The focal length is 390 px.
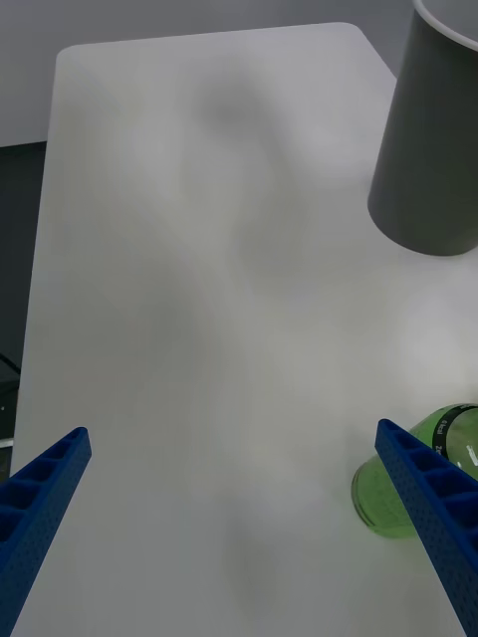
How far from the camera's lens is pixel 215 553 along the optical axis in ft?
1.027

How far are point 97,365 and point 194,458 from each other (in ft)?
0.448

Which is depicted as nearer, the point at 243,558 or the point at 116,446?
the point at 243,558

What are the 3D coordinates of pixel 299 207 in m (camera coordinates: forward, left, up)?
(0.525, -0.086, 0.153)

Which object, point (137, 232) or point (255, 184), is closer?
point (137, 232)

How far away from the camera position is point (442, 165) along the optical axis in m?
0.378

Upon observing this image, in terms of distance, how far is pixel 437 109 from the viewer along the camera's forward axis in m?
0.344

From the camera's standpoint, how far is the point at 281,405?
0.381 meters

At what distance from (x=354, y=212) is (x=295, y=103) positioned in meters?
0.265

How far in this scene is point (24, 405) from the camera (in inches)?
14.55

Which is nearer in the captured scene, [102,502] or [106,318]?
[102,502]

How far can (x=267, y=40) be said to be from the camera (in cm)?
76.7

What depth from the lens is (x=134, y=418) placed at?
0.368m

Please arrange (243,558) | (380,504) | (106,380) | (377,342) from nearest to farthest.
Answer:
(380,504)
(243,558)
(106,380)
(377,342)

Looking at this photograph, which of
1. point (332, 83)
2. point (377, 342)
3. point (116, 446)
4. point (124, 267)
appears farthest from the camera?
point (332, 83)

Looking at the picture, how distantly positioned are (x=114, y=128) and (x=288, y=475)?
56.1 cm

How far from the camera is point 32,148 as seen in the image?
5.649 feet

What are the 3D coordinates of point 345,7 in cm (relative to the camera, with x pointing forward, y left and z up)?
(154.7, -44.1, 126.0)

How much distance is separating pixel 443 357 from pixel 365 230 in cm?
18.9

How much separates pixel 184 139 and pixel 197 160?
54mm

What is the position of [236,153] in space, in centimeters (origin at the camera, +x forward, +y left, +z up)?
(58.3, -0.2, 25.1)

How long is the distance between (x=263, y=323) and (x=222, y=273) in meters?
0.083

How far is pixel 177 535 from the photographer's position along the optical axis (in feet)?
1.045
